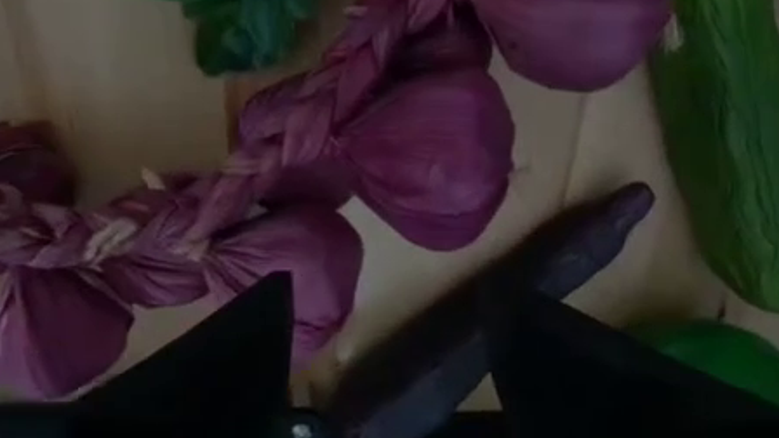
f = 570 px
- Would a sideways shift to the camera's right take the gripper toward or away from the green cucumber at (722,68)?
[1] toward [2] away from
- 1
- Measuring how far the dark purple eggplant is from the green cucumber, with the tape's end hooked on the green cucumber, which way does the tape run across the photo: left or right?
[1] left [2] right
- 1
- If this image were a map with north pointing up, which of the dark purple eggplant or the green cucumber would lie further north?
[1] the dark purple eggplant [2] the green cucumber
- 2
